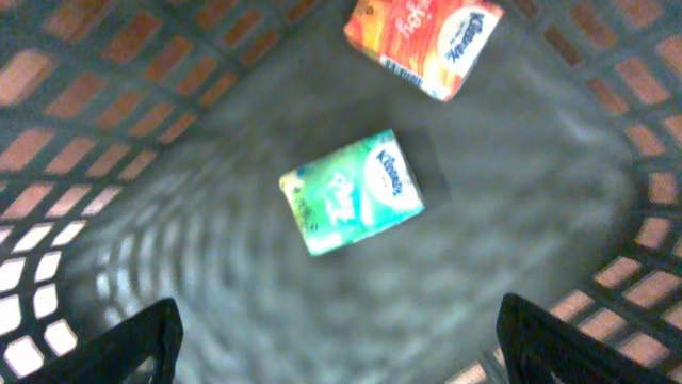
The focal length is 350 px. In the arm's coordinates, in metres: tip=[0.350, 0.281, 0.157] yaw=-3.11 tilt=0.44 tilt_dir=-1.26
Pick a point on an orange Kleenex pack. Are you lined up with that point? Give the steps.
Orange Kleenex pack: at (423, 43)
Where the gripper would land: (367, 236)
Error right in the image ≈ 0.033 m
Error up in the image ≈ 0.114 m
Image right, in the arm's axes = (cos(yaw), sin(yaw)) = (cos(-3.11), sin(-3.11)) = (-1.000, -0.032)
Image up, in the arm's axes = (-sin(yaw), cos(yaw)) = (0.032, -1.000)
Move = error right × image right + error up × image up = 0.033 × (-1.000, -0.032) + 0.114 × (0.032, -1.000) = (-0.029, -0.115) m
New position = tip + move = (0.350, 0.281) + (-0.029, -0.115) = (0.321, 0.166) m
Length of the move = √((-0.029)² + (-0.115)²) = 0.119 m
Lined up (within 0.02 m)? 0.119 ≥ 0.02, so no
